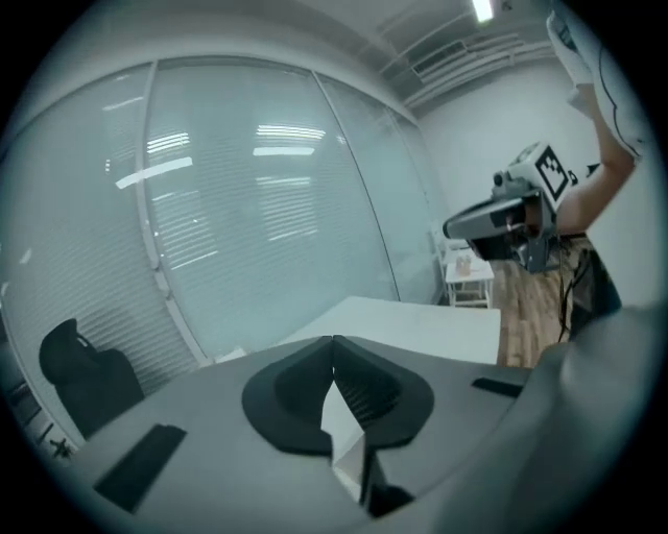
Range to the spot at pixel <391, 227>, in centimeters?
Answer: 107.8 centimeters
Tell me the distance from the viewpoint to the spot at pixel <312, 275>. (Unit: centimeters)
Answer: 67.7 centimeters
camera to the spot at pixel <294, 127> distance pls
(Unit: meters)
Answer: 0.670 meters
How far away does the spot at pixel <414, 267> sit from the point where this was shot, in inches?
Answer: 48.6 inches
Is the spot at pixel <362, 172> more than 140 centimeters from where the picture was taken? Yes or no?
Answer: no
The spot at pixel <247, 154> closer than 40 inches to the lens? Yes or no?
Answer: yes
